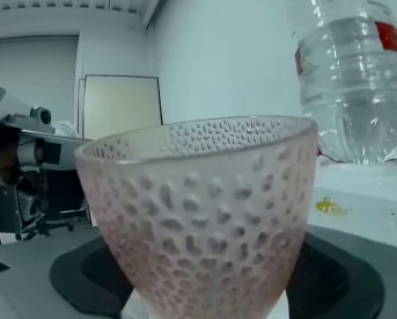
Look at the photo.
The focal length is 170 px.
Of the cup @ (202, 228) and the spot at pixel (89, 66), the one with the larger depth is the spot at pixel (89, 66).
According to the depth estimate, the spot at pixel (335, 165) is 0.284 meters from the camera.
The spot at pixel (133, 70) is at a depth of 2.325 meters.
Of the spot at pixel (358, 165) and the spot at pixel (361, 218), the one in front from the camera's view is the spot at pixel (361, 218).
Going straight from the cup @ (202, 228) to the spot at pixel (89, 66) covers 2.894 meters.
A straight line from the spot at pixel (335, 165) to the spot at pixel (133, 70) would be 2.736 meters long.
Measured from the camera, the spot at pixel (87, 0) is 1.804 meters away.
